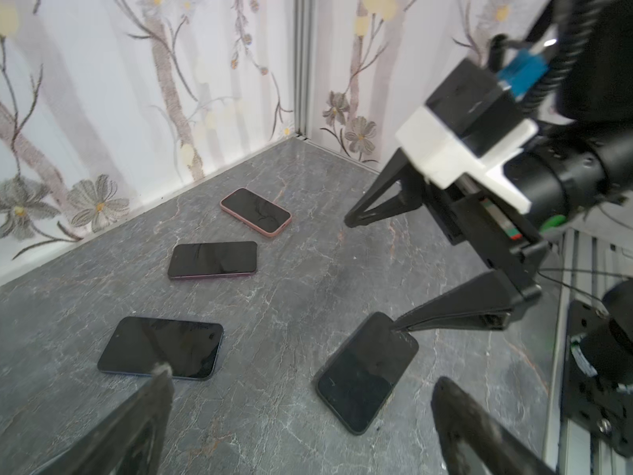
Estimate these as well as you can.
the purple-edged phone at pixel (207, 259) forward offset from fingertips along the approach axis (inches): 13.1
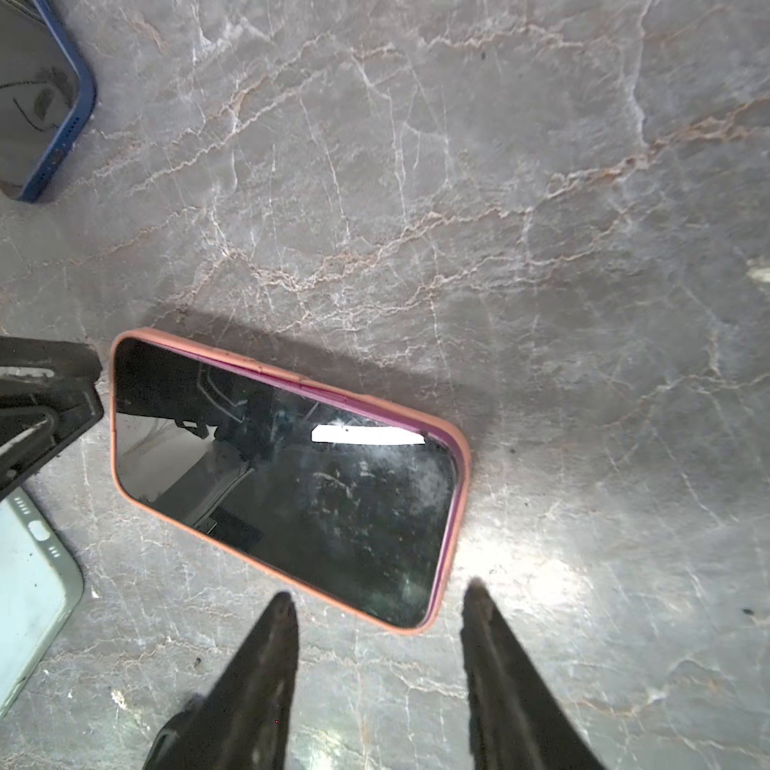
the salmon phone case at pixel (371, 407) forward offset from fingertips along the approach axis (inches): 2.6
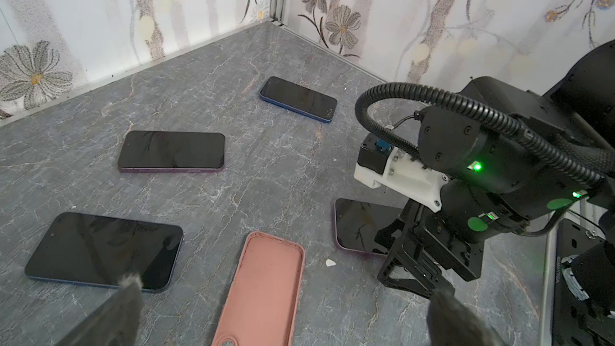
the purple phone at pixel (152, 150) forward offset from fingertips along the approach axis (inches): 12.3
